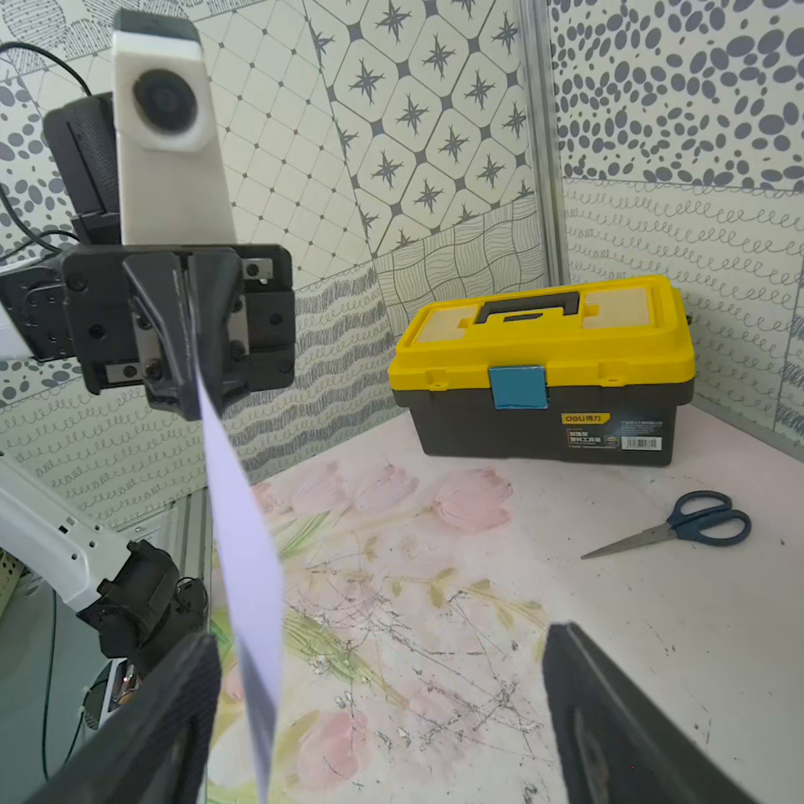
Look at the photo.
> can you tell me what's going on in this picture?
a robot arm's gripper holds a thin pale strip over a floral-print surface, with a yellow and black toolbox and a pair of scissors nearby.
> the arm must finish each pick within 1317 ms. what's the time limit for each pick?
each pick has to be done within 1317 ms.
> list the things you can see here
toolbox, scissors, robot arms, thin pale strip, floral-print surface
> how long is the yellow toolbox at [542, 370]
13.7 inches
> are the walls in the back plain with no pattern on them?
no, the walls are covered in lots of grey and white patterns.
